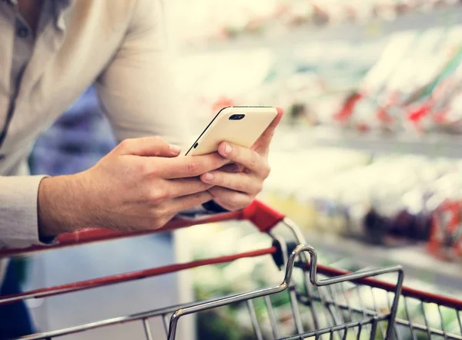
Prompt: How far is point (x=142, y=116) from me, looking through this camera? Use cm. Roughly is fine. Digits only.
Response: 109

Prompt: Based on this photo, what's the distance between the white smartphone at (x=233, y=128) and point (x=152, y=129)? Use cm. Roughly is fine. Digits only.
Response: 26

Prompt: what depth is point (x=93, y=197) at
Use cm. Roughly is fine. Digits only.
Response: 88

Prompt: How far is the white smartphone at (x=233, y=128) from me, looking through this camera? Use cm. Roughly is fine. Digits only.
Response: 86

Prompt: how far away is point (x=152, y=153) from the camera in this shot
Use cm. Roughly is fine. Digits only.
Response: 88

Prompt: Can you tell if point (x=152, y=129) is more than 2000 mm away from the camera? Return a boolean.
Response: False

